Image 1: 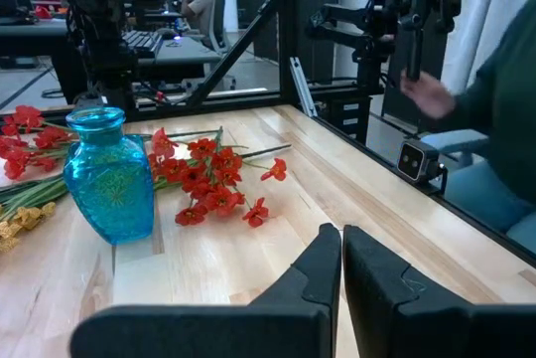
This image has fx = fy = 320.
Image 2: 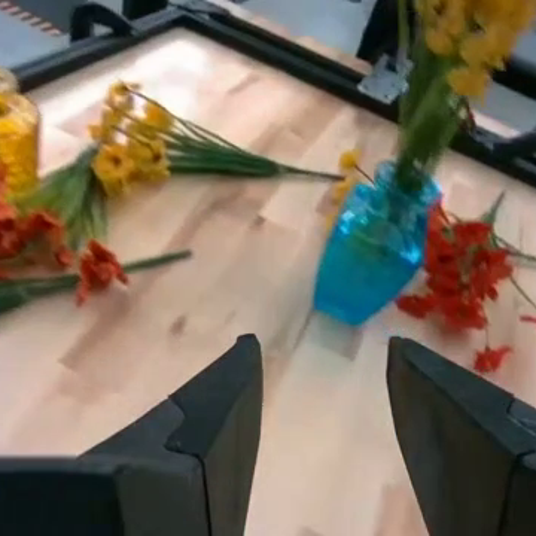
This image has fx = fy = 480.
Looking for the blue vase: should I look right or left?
right
